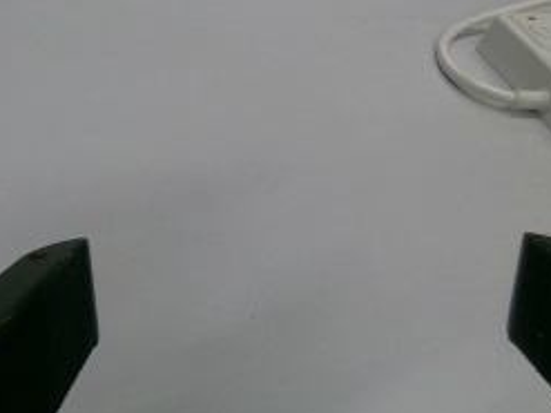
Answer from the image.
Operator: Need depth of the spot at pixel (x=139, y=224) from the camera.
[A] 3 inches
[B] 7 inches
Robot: [B] 7 inches
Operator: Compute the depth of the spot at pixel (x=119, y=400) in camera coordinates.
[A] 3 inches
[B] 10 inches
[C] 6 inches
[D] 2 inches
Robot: [C] 6 inches
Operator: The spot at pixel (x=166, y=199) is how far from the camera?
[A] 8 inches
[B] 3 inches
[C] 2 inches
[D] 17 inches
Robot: [A] 8 inches
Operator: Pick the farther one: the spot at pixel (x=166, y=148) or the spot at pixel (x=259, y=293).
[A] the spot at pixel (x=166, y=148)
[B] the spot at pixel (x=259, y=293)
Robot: [A] the spot at pixel (x=166, y=148)
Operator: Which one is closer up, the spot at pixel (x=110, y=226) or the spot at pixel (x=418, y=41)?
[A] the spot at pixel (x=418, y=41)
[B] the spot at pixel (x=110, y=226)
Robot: [B] the spot at pixel (x=110, y=226)
